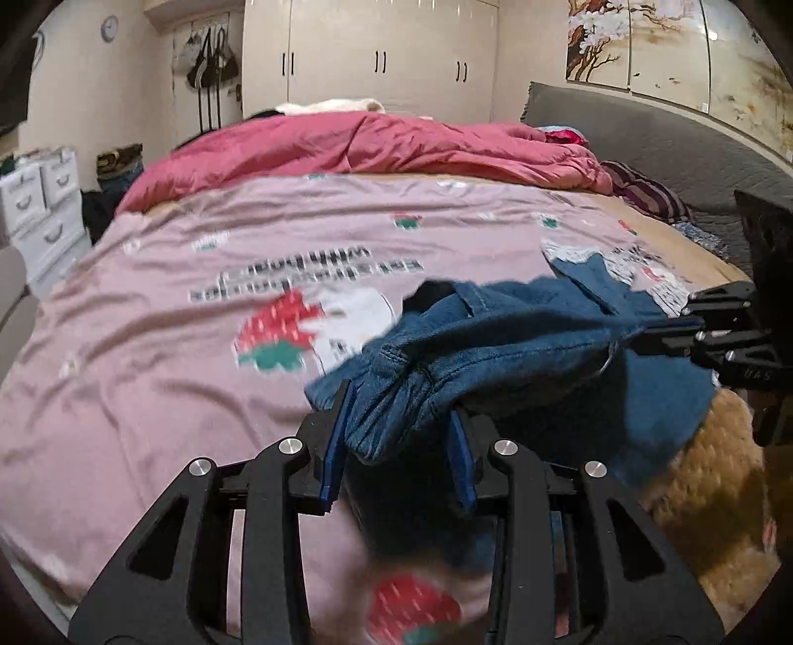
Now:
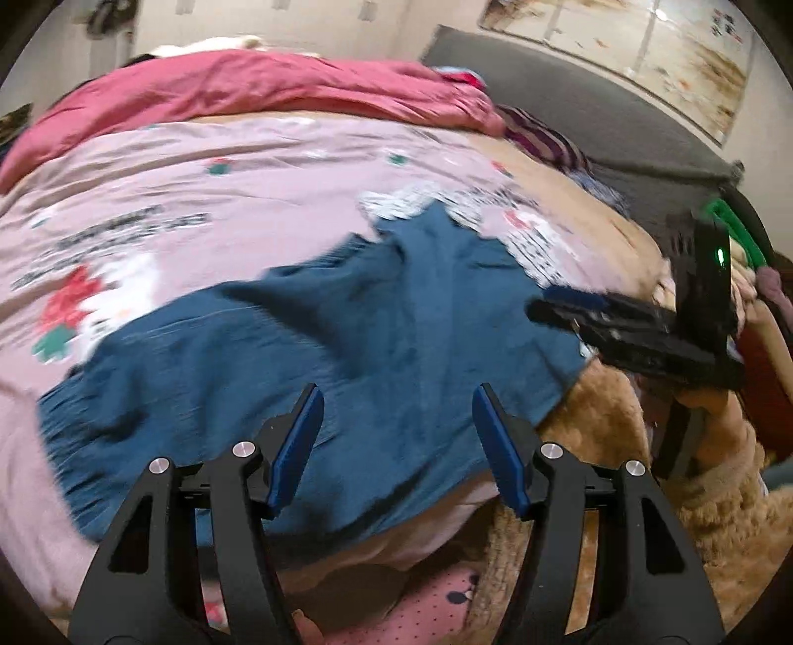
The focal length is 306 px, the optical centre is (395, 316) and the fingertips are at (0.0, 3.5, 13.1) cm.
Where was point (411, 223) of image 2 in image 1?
[582, 267]
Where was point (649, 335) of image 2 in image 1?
[755, 349]
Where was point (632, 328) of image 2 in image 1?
[741, 344]
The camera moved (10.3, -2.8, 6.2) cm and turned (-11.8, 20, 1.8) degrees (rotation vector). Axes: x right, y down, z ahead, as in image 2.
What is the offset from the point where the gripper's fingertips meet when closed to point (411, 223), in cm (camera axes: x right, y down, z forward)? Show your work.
Match in image 1: (582, 267)
Lens distortion: too large to triangulate
Estimated depth ≈ 31.7 cm
Right of the camera ≈ 1.8 cm
Down from the camera ≈ -9.9 cm
From the fingertips = (right, down, depth) - fingertips = (1.8, -9.9, 31.7) - (0.0, 3.5, 13.1) = (1.8, -13.4, 18.6) cm
Between the fingers? no
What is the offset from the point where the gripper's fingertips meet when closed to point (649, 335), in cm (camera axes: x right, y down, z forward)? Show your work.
Match in image 1: (755, 349)
Lens distortion: too large to triangulate
Estimated depth ≈ 13.2 cm
Right of the camera ≈ 14.8 cm
Down from the camera ≈ 1.1 cm
From the fingertips = (right, down, depth) - fingertips = (14.8, 1.1, 13.2) - (0.0, 3.5, 13.1) = (14.8, -2.4, 0.1) cm
Between the fingers? no
